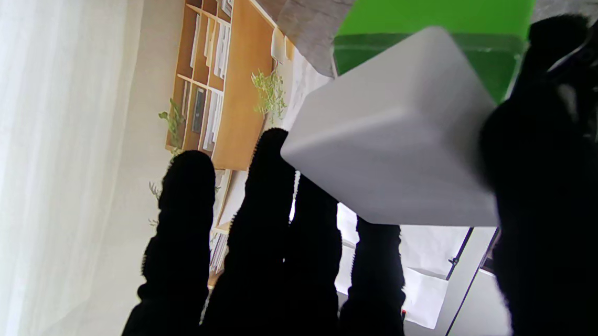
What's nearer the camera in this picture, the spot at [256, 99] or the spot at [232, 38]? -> the spot at [232, 38]
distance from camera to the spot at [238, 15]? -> 55.8 cm
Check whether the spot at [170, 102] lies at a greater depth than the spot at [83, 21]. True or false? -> true
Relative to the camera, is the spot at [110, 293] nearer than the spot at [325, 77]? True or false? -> true
